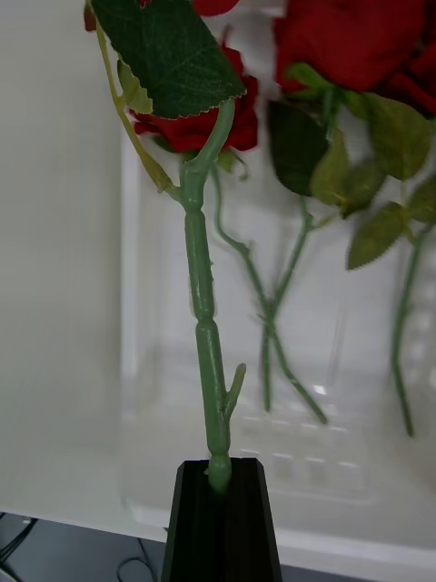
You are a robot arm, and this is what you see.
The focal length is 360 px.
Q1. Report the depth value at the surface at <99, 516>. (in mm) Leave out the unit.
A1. 390

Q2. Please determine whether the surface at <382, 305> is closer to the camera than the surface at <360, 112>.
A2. No

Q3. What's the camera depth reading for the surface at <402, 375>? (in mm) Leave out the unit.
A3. 295

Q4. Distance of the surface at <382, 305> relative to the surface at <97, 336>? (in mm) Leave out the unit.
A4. 251

